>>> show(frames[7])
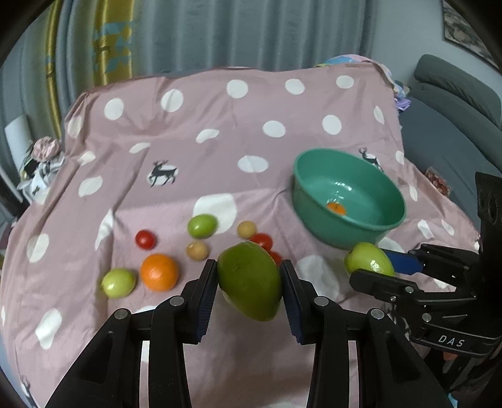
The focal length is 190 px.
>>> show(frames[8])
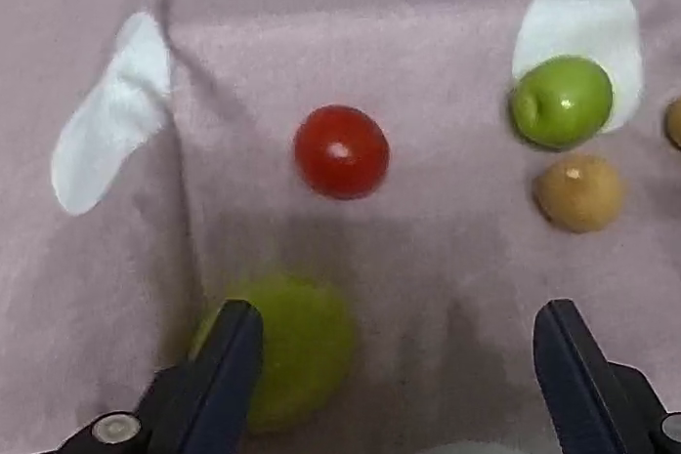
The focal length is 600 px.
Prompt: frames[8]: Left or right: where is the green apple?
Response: Right

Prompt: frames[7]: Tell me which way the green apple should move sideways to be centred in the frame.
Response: Right

